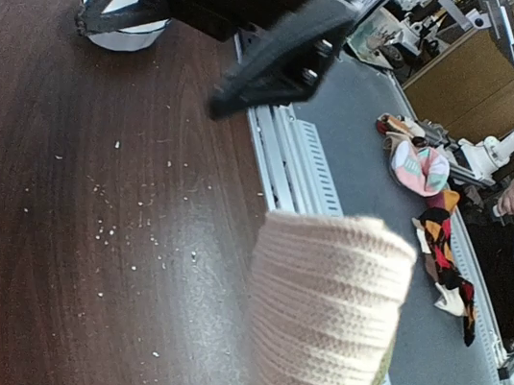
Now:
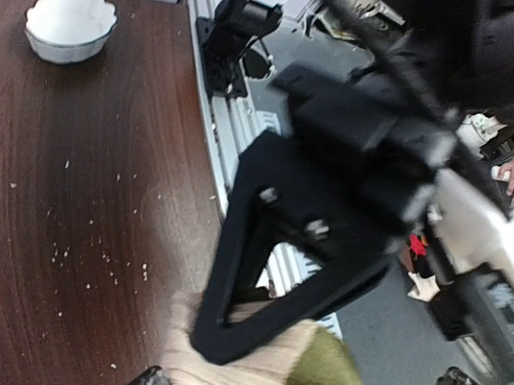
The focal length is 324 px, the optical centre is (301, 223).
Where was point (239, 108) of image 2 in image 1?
[282, 114]
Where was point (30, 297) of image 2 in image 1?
[68, 273]
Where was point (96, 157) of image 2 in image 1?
[147, 142]
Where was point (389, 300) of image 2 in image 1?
[419, 309]
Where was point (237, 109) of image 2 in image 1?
[280, 116]
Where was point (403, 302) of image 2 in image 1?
[432, 312]
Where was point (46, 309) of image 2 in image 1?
[85, 288]
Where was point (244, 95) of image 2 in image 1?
[286, 104]
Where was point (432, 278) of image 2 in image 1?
[456, 291]
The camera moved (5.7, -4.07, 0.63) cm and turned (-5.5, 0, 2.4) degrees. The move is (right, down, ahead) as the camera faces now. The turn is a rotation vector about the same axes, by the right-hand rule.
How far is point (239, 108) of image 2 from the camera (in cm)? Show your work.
Match in image 1: (282, 114)
Lens distortion: too large to triangulate
Depth by eye ≈ 46.9 cm
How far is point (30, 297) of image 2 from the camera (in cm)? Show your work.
Match in image 1: (68, 273)
Lens distortion: too large to triangulate
Depth by eye ≈ 23.1 cm
